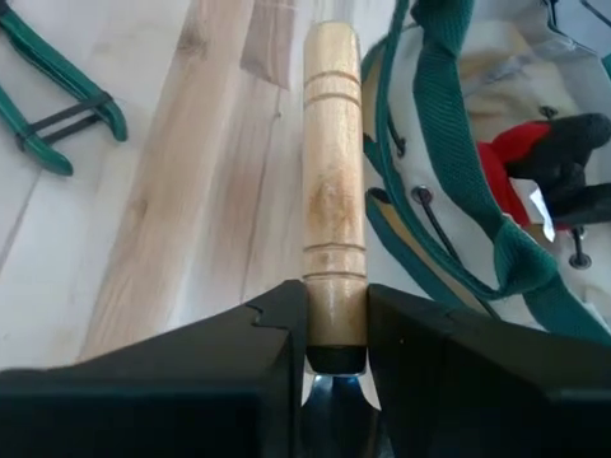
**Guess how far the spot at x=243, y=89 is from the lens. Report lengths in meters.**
0.287 m from the camera.

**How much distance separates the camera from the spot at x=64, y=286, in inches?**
I'd estimate 8.0 in.

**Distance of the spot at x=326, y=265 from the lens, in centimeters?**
Estimated at 10.1 cm.

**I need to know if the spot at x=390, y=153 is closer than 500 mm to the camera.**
Yes.

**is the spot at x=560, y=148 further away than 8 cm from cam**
Yes.

